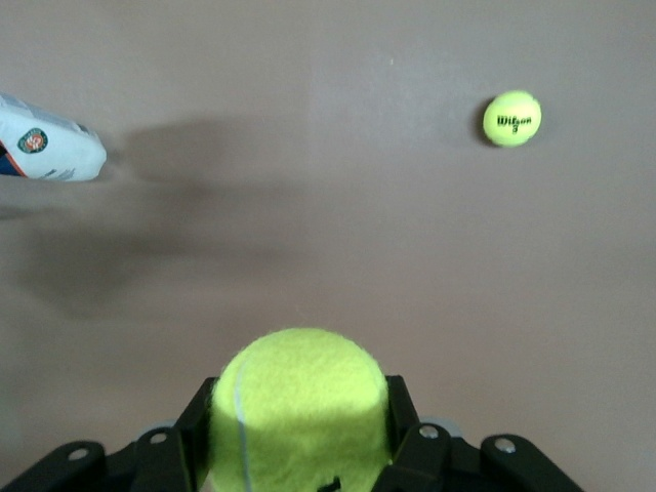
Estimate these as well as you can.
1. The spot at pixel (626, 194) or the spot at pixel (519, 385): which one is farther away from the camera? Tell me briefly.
The spot at pixel (519, 385) is further away.
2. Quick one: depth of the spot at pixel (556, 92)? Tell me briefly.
It's about 53.6 centimeters away.
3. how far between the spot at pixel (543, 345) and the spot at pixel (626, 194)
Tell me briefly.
The distance is about 26.1 centimeters.
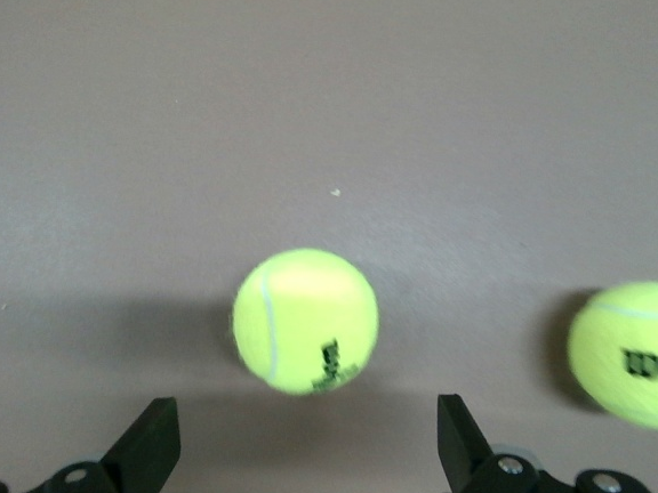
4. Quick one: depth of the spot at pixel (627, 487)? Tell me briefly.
It's about 9.4 centimeters away.
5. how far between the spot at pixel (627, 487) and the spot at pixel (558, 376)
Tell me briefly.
The distance is about 15.6 centimeters.
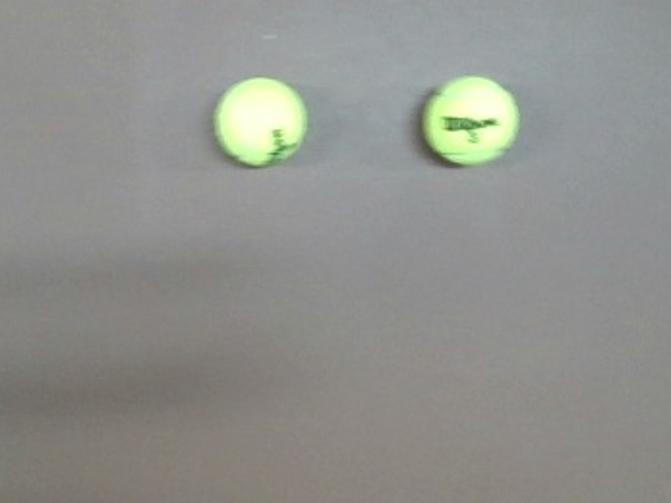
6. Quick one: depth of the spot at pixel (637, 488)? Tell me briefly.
It's about 69.4 centimeters away.
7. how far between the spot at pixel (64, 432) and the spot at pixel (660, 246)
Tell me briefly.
The distance is about 54.8 centimeters.
